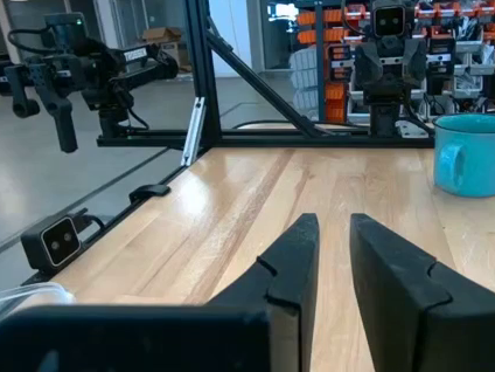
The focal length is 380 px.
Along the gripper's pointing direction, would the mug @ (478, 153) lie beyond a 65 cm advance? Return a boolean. False
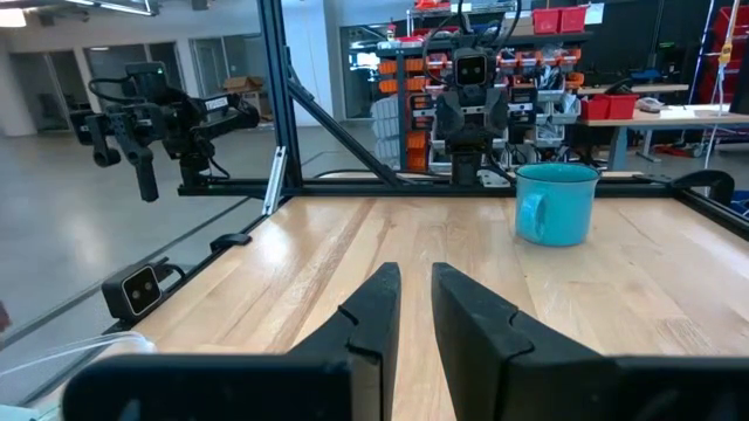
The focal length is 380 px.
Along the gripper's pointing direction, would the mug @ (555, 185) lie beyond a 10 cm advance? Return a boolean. True
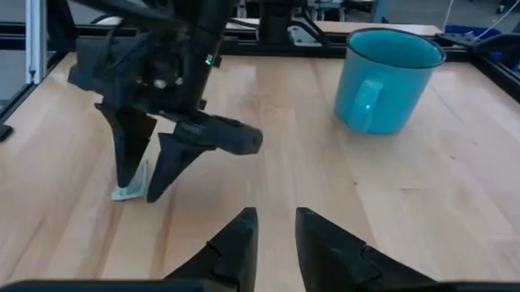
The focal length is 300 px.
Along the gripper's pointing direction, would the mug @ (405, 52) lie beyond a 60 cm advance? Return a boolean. False
